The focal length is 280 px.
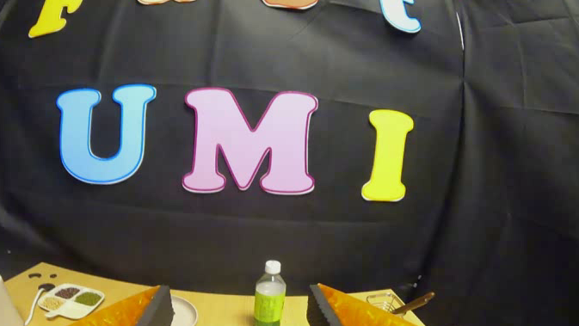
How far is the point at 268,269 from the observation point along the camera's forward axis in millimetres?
500

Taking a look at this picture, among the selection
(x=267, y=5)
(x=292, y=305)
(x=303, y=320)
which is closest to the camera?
(x=303, y=320)

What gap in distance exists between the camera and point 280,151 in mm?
760

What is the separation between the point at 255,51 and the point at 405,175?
0.618 m

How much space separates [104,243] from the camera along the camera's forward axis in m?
0.684

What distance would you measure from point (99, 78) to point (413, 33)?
3.393 feet

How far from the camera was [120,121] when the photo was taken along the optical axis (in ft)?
2.239

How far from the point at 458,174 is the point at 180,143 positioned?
0.887m

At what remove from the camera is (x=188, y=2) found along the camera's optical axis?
0.705 m

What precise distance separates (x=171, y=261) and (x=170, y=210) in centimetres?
18.1

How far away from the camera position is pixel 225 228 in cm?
74.3

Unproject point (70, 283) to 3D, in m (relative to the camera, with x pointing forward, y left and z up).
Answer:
(0.532, 0.591, -0.381)

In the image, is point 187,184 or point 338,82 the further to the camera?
point 338,82

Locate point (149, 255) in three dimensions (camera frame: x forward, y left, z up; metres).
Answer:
(0.707, 0.402, -0.312)

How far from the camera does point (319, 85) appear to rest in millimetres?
777

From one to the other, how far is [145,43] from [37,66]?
43.0cm

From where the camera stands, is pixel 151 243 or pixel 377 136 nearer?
pixel 151 243

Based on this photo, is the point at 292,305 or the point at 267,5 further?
the point at 267,5

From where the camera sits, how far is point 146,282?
0.705 metres

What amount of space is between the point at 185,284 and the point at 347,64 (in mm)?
895

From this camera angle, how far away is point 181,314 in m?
0.541

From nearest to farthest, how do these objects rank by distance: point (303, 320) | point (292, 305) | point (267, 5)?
1. point (303, 320)
2. point (292, 305)
3. point (267, 5)

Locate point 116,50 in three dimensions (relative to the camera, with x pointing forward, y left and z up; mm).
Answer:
(673, 503, 405)
